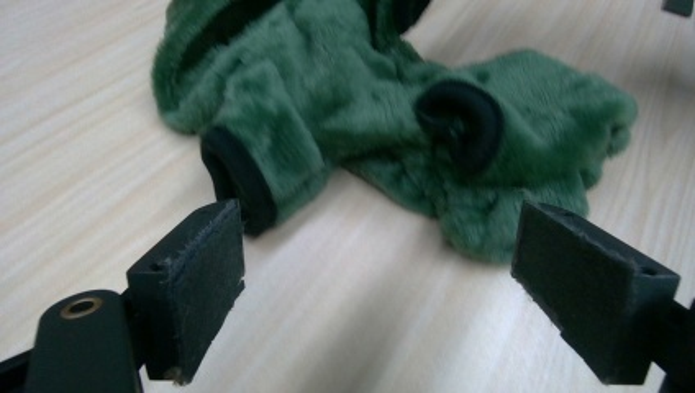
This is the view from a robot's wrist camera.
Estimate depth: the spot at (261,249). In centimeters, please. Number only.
16.5
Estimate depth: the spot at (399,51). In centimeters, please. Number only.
20.3
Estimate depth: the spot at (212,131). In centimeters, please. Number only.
14.7
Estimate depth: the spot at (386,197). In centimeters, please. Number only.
18.4
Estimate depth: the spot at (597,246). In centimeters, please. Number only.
6.0
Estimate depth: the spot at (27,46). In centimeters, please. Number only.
23.5
